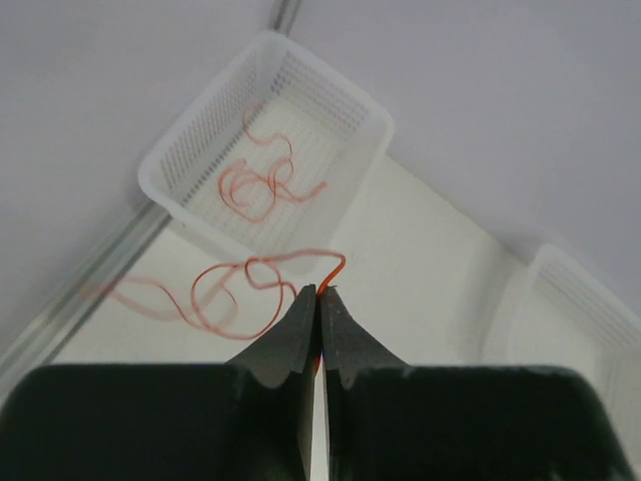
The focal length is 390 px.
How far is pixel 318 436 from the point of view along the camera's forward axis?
0.091 m

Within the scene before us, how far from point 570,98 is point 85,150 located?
1.897 feet

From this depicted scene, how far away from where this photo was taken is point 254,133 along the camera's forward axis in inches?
26.07

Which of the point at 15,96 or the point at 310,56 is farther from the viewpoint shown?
the point at 310,56

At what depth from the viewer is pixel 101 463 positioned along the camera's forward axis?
0.093 ft

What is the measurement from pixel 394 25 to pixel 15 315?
61.6cm

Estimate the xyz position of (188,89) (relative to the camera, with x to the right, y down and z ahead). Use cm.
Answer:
(-17.1, -20.1, 49.9)

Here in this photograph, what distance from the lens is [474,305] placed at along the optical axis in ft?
2.394

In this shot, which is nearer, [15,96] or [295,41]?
[15,96]

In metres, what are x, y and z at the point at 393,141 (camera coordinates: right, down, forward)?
(0.130, -0.194, 0.724)

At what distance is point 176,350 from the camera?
524 millimetres

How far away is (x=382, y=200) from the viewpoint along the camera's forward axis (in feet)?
2.376

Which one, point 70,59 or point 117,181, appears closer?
point 70,59

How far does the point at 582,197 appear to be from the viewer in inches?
24.37

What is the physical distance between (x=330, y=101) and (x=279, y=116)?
0.302 feet

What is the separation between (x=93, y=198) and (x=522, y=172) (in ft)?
2.054

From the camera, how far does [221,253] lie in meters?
0.586

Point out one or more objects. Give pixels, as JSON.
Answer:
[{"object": "single orange-red strand", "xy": [341, 261]}]
